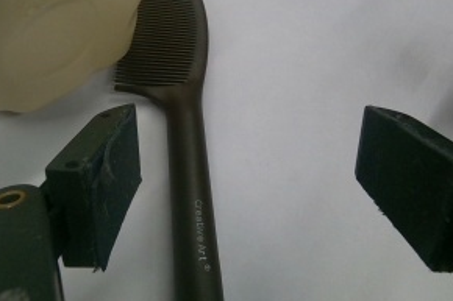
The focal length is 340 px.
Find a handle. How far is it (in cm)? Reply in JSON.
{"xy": [199, 286], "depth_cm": 12.8}
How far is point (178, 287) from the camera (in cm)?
13.0
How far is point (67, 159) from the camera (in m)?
0.072
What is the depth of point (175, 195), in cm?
15.0
